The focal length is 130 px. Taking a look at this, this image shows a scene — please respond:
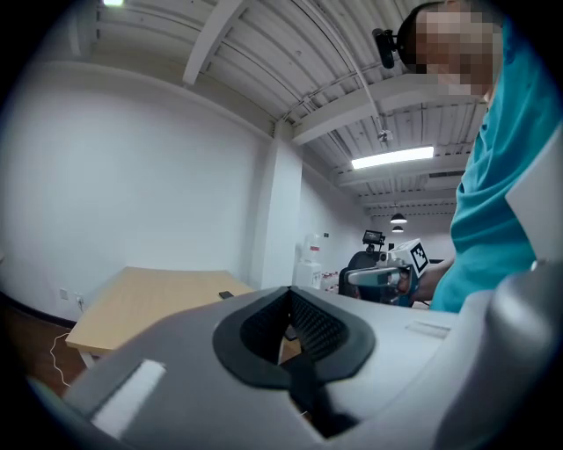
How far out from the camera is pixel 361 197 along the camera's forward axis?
3948 millimetres

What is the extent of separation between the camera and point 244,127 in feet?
4.753

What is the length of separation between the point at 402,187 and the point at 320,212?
108.33 inches

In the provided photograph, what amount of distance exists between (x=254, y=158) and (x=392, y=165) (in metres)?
2.588

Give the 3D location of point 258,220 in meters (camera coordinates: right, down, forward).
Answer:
(-0.286, -0.053, 1.566)

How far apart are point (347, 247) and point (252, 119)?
142.82 inches

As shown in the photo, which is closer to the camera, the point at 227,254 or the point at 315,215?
the point at 227,254

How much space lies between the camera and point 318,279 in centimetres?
181.9

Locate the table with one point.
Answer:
[150,303]

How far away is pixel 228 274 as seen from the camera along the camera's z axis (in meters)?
1.201

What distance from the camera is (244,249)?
1491 millimetres

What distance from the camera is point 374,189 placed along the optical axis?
11.167ft

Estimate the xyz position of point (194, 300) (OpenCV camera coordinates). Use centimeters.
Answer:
(-50.0, 43.5, 62.2)

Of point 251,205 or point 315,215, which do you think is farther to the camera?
point 315,215

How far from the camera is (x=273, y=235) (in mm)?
1479

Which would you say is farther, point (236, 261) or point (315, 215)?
point (315, 215)

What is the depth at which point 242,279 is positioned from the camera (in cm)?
145.2

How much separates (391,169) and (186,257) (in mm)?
3382
